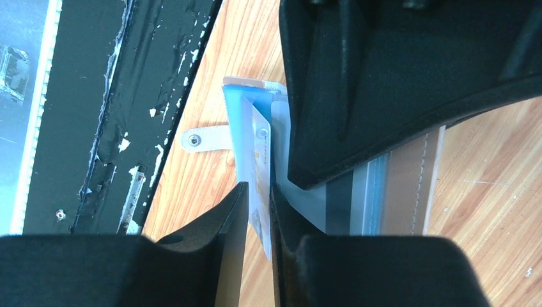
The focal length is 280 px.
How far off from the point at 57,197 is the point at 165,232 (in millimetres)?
114

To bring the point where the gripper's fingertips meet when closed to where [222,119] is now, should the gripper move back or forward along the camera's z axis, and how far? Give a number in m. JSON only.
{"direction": "forward", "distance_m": 0.093}

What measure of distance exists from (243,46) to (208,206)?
0.492 feet

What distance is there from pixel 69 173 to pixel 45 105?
0.067m

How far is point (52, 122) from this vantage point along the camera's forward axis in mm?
253

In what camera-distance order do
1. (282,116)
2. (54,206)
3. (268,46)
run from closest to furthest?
(282,116), (268,46), (54,206)

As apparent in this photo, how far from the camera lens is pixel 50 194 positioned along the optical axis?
275 mm

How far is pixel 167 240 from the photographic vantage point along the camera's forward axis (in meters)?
0.074

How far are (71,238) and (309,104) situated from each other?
85mm

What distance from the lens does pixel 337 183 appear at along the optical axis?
0.367 ft

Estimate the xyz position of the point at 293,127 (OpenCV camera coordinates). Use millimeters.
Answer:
(10, -10, 111)

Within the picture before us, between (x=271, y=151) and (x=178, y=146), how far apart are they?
14.0cm

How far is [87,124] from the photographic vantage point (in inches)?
9.89

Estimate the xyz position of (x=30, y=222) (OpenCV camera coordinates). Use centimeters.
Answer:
(-25.1, 7.5, 28.7)

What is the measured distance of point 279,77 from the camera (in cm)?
22.8

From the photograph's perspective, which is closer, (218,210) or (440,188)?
(218,210)

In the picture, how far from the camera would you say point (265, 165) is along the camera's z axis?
0.143m

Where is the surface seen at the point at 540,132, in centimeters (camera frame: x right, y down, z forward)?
(22.0, -1.6, 22.1)

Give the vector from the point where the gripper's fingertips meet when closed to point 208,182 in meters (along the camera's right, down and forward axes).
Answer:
(-0.050, 0.009, 0.111)

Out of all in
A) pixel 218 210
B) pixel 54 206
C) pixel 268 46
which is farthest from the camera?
pixel 54 206

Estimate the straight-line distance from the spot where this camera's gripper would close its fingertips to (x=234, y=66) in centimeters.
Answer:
12.3

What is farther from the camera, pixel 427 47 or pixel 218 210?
pixel 218 210

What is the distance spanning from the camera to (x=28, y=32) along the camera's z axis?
0.233 meters

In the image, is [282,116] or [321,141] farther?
[282,116]

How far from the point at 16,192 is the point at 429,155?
1.204 ft

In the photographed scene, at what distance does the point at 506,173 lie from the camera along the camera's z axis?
0.232 metres

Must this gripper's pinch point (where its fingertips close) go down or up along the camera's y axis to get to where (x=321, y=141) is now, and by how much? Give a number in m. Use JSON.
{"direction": "up", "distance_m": 0.024}
